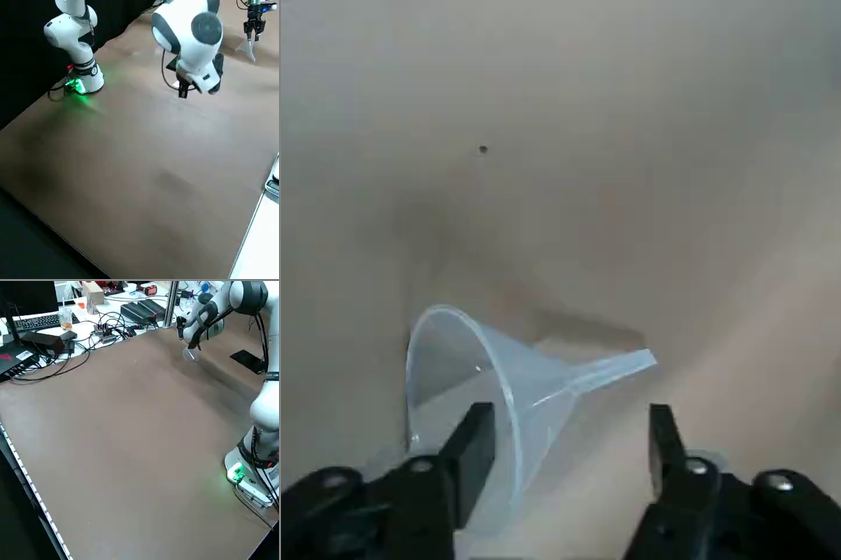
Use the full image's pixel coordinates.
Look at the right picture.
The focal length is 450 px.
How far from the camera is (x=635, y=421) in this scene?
27.6 cm

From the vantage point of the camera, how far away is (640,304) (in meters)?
0.257

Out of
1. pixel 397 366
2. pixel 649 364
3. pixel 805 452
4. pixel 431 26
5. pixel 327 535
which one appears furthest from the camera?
pixel 805 452

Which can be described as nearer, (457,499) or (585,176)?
(457,499)

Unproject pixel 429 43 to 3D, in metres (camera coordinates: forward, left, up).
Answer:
(0.186, 0.052, 0.095)

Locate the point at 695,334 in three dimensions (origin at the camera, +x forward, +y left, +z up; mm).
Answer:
(280, -85, -34)

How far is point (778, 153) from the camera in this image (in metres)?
0.273

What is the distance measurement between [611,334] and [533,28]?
15.6cm

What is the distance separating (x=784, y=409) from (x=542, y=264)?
9.32 inches

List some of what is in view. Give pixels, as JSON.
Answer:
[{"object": "clear glass funnel", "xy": [498, 378]}]

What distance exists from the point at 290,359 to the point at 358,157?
8.7 cm

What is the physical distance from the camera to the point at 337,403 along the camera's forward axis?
0.205 metres

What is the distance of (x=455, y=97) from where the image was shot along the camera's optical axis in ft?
0.639

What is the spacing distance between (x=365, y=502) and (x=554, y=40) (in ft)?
0.629

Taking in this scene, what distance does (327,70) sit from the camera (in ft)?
0.576

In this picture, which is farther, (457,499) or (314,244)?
(314,244)

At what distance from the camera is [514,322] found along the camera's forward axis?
0.229 m

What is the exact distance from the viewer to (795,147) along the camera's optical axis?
278 millimetres
